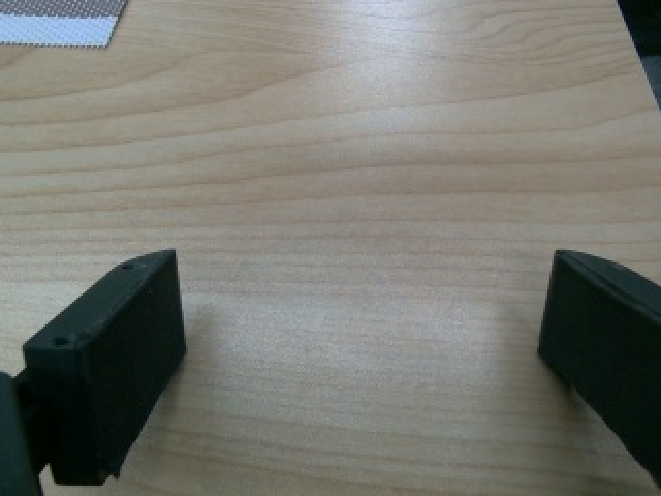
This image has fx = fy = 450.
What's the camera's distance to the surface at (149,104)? The depth is 13.5 centimetres.
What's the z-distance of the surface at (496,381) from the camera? The camera is 9.7 centimetres from the surface at (496,381).
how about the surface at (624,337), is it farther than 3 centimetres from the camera yes
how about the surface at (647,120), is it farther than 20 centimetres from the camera no
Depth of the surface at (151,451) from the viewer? The camera is 8.9 centimetres from the surface at (151,451).
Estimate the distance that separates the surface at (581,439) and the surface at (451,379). The distance is about 2.8 centimetres.
